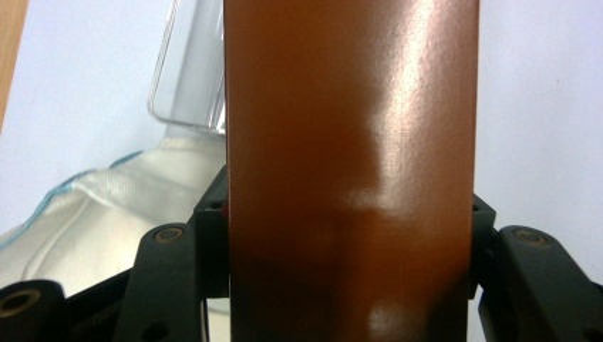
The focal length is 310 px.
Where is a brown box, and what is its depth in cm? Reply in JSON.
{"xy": [349, 143], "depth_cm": 6.8}
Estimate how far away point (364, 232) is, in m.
0.070
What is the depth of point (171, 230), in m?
0.076
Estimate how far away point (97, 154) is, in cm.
26.4
